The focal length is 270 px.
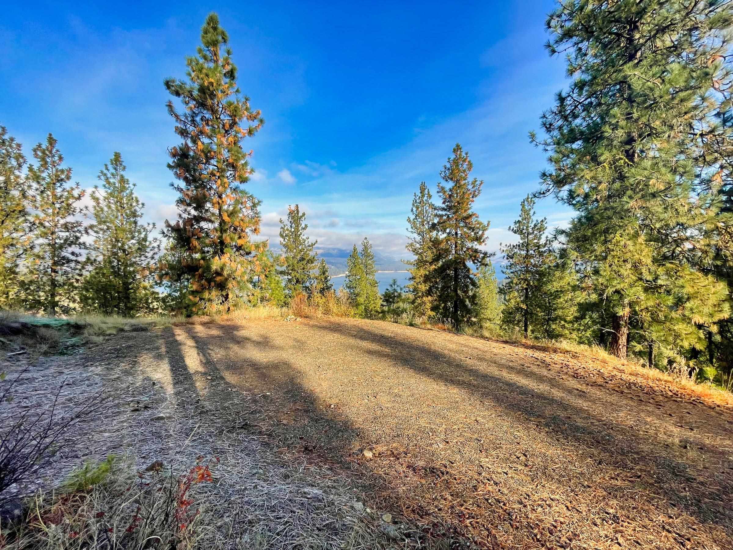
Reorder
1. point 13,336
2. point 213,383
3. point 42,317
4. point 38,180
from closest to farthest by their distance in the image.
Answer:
1. point 213,383
2. point 13,336
3. point 42,317
4. point 38,180

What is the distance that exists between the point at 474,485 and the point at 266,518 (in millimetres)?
1401

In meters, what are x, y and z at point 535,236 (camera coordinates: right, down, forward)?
(10.15, -2.34, 16.44)

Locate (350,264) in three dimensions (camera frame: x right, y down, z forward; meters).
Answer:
(-1.94, -1.25, 32.44)

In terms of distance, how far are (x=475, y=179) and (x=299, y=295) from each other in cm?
1249

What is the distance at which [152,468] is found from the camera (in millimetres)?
1878

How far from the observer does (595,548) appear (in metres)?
1.50

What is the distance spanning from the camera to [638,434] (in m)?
2.59

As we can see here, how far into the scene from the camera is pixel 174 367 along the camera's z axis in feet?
13.7

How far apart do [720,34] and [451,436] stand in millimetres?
7993

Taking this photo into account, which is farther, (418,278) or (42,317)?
(418,278)

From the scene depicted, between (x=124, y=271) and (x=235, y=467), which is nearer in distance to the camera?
(x=235, y=467)

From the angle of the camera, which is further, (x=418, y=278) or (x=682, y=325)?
(x=418, y=278)

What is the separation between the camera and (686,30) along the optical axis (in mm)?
4910

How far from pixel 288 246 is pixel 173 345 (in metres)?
22.4

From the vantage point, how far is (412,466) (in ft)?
7.04

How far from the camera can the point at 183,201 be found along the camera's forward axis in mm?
9789

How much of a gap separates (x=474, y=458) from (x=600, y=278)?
16.4 ft

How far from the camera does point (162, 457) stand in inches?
80.9

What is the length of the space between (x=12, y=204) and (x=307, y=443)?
49.6ft

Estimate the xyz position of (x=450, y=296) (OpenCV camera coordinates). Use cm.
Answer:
(520, 131, 1688)

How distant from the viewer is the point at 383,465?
2.15 m

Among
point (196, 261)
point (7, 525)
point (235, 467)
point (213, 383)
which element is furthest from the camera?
point (196, 261)
